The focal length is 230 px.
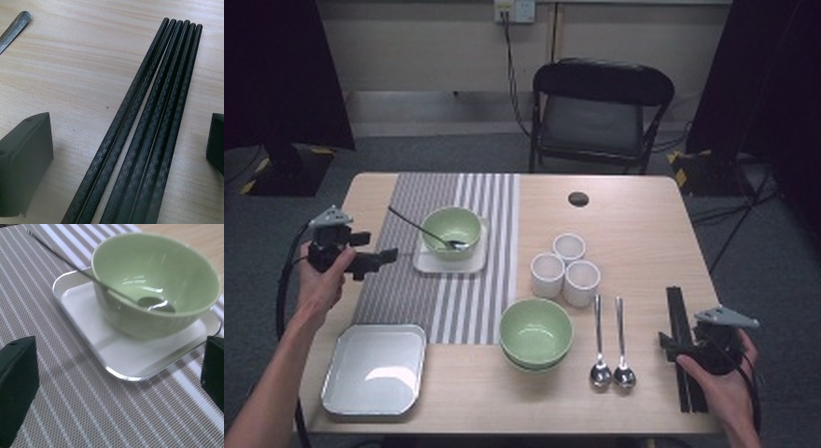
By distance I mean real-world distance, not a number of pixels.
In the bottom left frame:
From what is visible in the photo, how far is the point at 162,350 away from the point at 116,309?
0.080m

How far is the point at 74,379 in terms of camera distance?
20.4cm

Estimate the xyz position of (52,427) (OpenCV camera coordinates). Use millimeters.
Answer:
(-47, 73, 175)

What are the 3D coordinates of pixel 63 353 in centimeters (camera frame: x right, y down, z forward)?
(-4.7, 1.7, 21.7)

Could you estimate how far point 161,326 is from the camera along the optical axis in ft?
0.620

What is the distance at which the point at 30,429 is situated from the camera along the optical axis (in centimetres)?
17.1

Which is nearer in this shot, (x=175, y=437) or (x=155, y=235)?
(x=175, y=437)

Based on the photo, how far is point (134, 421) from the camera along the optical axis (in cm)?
19.0

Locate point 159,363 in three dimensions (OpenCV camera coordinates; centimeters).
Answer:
(4.7, 2.8, 23.0)

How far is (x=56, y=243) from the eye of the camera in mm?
327

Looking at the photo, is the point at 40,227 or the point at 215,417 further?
the point at 40,227

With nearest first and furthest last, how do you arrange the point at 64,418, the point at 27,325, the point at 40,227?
the point at 64,418
the point at 27,325
the point at 40,227

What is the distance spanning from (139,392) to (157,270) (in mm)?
145

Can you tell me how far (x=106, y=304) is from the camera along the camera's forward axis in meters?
0.196

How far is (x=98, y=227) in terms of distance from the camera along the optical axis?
374mm

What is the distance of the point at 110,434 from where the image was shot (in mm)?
180

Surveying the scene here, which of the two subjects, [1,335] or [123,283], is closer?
[1,335]

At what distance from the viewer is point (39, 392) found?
0.190 m

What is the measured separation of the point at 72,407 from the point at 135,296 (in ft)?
0.503

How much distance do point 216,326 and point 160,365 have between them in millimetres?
85

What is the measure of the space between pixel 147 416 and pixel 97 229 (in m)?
0.306

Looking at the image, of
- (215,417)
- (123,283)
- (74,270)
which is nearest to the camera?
(215,417)

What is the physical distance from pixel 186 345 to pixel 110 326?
0.085 metres
